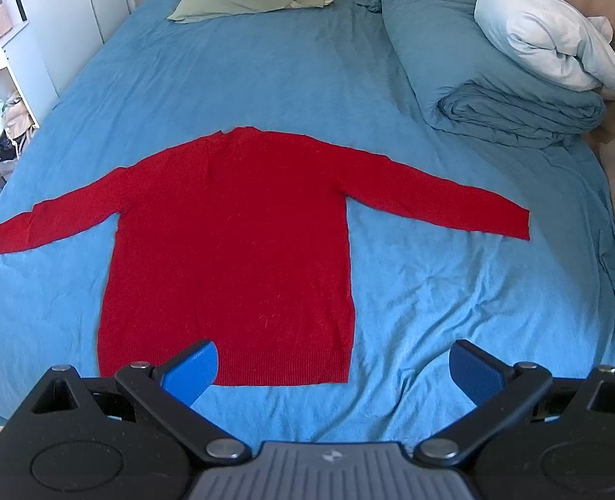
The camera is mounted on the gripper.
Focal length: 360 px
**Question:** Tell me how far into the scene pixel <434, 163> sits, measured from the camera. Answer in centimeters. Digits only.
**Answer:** 78.3

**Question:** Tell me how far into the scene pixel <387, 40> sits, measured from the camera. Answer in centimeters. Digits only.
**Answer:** 112.5

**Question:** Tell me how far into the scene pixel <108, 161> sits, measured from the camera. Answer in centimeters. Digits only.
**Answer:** 80.9

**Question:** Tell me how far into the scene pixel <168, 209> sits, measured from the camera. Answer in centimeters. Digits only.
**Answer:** 71.6

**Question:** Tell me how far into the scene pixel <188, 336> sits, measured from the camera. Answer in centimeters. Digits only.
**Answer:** 56.5

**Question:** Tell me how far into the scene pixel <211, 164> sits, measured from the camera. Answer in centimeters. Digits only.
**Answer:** 78.5

